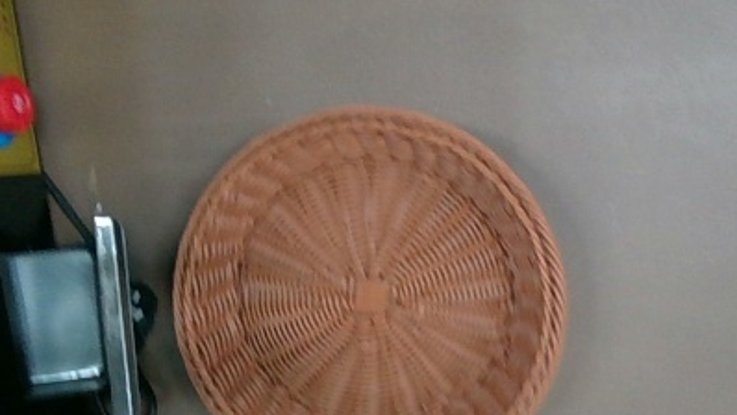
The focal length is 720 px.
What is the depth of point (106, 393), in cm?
57.7
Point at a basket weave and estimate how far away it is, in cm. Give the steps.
Pixel: (371, 293)
Endpoints: (174, 301), (565, 301)
Span in the image = 565 - 174 = 391 px
Real span ~ 29.0 cm
Depth = focal length * real span / span in the image = 720 * 29.0 / 391 = 53.4 cm
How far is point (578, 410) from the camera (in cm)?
59.0
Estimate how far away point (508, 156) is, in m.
0.569
